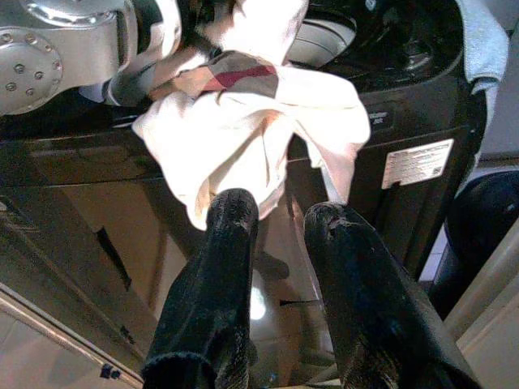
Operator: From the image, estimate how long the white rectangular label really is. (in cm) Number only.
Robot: 6.1
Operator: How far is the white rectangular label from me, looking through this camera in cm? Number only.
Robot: 30.0
